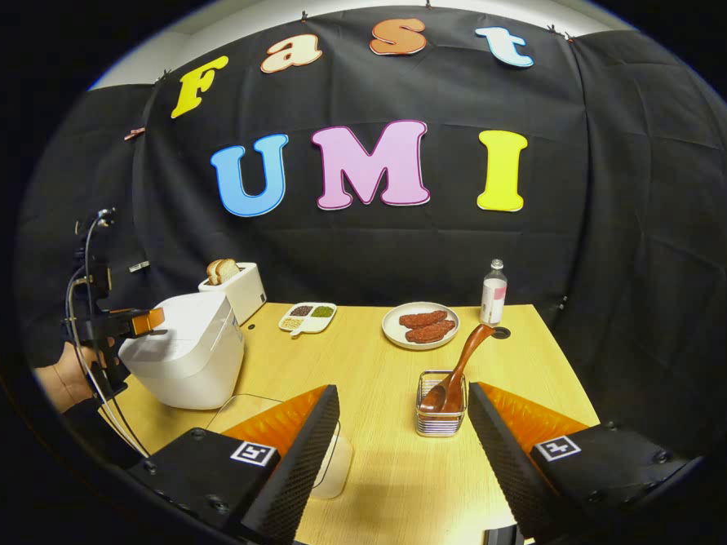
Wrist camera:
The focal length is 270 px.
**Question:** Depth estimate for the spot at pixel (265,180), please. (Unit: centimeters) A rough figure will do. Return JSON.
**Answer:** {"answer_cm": 81}

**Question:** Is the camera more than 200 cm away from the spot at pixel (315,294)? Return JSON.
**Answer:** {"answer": false}

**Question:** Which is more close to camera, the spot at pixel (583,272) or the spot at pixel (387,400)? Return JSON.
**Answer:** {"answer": "spot at pixel (387,400)"}

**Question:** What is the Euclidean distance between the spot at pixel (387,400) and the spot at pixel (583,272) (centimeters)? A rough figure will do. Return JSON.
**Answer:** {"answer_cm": 82}

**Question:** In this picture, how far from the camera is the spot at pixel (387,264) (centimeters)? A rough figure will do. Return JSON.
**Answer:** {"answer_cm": 86}

